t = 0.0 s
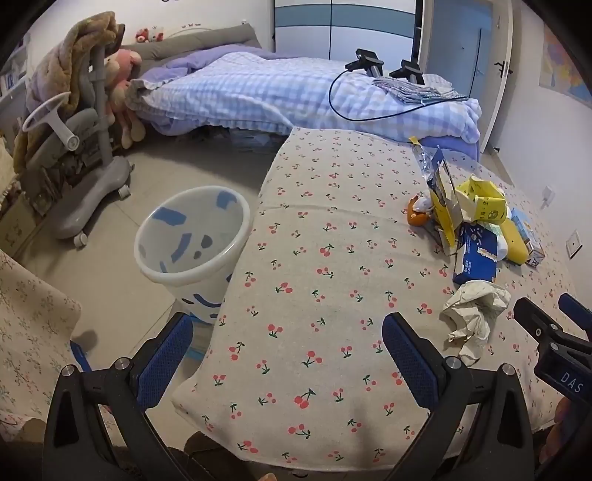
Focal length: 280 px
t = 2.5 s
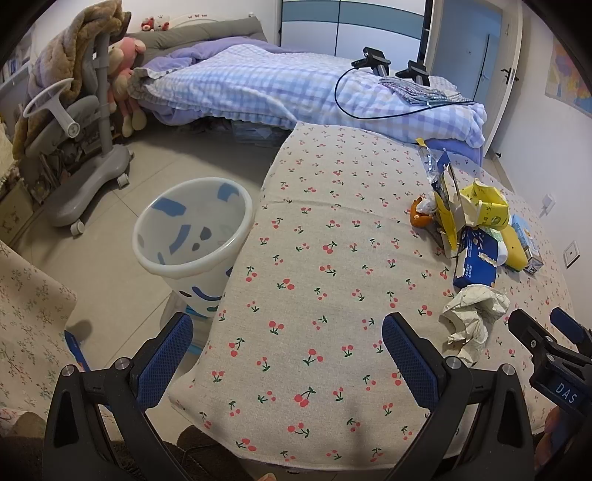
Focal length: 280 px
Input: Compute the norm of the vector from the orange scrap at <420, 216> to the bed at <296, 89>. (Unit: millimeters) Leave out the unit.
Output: 544
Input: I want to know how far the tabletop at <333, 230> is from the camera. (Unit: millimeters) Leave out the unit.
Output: 272
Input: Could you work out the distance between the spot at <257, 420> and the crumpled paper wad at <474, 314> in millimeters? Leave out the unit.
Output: 226
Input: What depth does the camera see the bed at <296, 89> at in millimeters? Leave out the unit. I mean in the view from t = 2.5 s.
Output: 557
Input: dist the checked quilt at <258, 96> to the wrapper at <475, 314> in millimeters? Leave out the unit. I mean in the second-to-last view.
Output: 777
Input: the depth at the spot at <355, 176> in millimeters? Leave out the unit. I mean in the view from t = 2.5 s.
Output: 346
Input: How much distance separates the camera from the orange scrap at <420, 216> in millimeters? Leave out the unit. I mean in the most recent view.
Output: 269
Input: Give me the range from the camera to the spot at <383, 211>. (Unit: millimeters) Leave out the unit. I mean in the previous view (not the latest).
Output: 304
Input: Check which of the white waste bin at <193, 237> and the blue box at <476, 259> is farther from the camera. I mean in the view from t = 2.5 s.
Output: white waste bin
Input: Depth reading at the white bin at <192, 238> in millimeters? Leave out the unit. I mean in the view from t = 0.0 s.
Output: 423
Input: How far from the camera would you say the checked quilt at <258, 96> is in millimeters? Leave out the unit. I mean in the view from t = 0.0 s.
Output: 615
